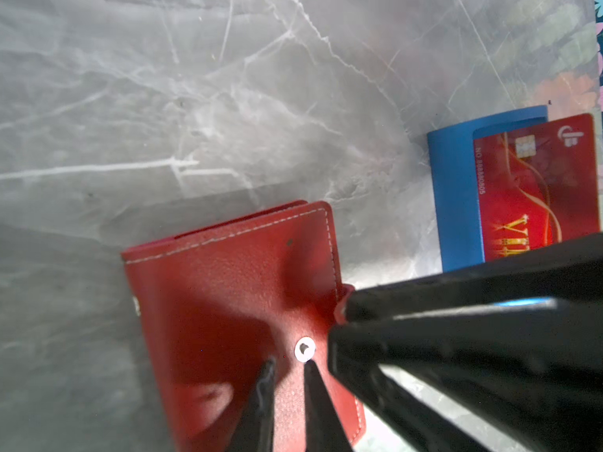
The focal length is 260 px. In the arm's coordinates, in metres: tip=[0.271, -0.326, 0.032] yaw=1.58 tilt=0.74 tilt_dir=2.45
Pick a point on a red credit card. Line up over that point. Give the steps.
Red credit card: pixel (537, 162)
Spot straight below the gripper: (288, 364)
Gap right in the picture ≈ 0.142 m
Gap up in the picture ≈ 0.087 m
Picture right, in the arm's axes = (cos(yaw), sin(yaw)) = (cos(1.58), sin(1.58)) = (-0.009, 1.000)
Picture up, in the arm's axes = (-sin(yaw), cos(yaw)) = (-1.000, -0.009)
Move = gap right × picture right + gap up × picture up = 0.142 × (-0.009, 1.000) + 0.087 × (-1.000, -0.009) = (-0.088, 0.141) m
New position = tip + move = (0.271, -0.326) + (-0.088, 0.141) = (0.183, -0.185) m
Length of the move = √((-0.088)² + 0.141²) = 0.166 m
Lined up before the move (within 0.02 m)? 0.166 ≥ 0.02, so no
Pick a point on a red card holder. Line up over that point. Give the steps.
Red card holder: pixel (238, 287)
Spot straight below the gripper: (288, 364)
Gap right in the picture ≈ -0.021 m
Gap up in the picture ≈ 0.029 m
Picture right, in the arm's axes = (cos(yaw), sin(yaw)) = (cos(1.58), sin(1.58)) = (-0.009, 1.000)
Picture up, in the arm's axes = (-sin(yaw), cos(yaw)) = (-1.000, -0.009)
Move = gap right × picture right + gap up × picture up = -0.021 × (-0.009, 1.000) + 0.029 × (-1.000, -0.009) = (-0.029, -0.021) m
New position = tip + move = (0.271, -0.326) + (-0.029, -0.021) = (0.242, -0.347) m
Length of the move = √((-0.029)² + (-0.021)²) = 0.036 m
Lined up before the move (within 0.02 m)? 0.036 ≥ 0.02, so no
